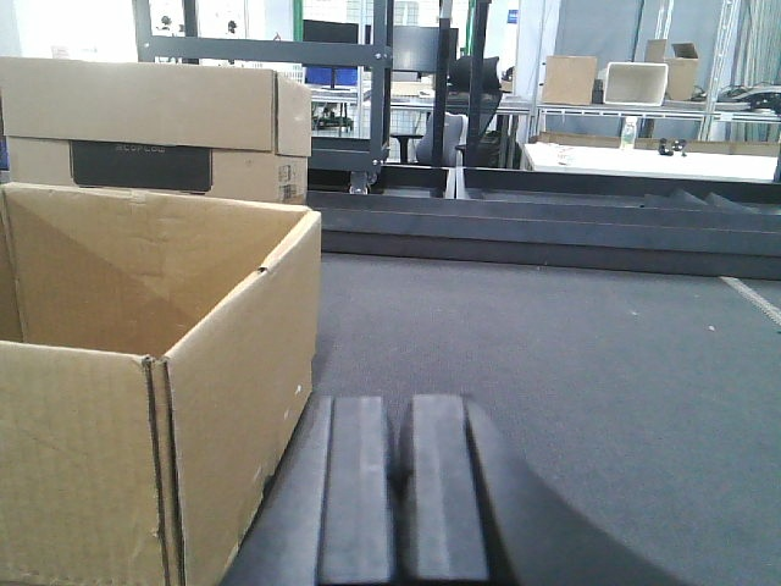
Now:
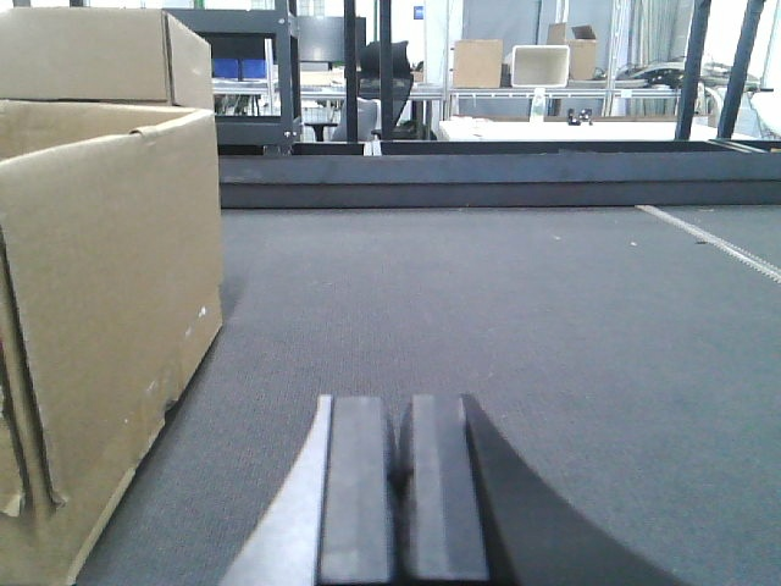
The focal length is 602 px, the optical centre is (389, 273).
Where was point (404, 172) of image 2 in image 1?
[486, 229]
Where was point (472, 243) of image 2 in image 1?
[547, 313]
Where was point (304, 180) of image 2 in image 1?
[390, 230]
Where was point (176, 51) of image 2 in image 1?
[282, 105]
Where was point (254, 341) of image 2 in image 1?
hidden
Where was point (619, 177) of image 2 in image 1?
[704, 248]
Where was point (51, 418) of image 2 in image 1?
[190, 532]
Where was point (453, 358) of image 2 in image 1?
[520, 453]
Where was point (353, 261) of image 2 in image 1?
[431, 326]
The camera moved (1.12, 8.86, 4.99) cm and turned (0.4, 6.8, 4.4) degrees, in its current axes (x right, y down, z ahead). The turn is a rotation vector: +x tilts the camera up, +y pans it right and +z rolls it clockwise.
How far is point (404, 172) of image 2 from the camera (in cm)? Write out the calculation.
Same point in image 1: (486, 229)
Lens distortion: small
With the camera's turn undone = (486, 229) rotated by (-0.4, -6.8, -4.4) degrees = (410, 229)
Parallax in y = 229 - 172 = 57 px
Pixels from centre = 229 - 273 = -44 px
Depth = (focal length * move down - pixels from centre * move ahead) / parallax = (602 * 8.86 - (-44) * 4.99) / 57 = (5333.72 - (-219.56)) / 57 = 5553.28 / 57 = 97.4 cm
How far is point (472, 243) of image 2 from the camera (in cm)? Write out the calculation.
Same point in image 1: (547, 313)
Lens distortion: small
With the camera's turn undone = (547, 313) rotated by (-0.4, -6.8, -4.4) degrees = (475, 307)
Parallax in y = 307 - 243 = 64 px
Pixels from centre = 307 - 273 = 34 px
Depth = (focal length * move down - pixels from centre * move ahead) / parallax = (602 * 8.86 - 34 * 4.99) / 64 = (5333.72 - 169.66) / 64 = 5164.06 / 64 = 80.7 cm
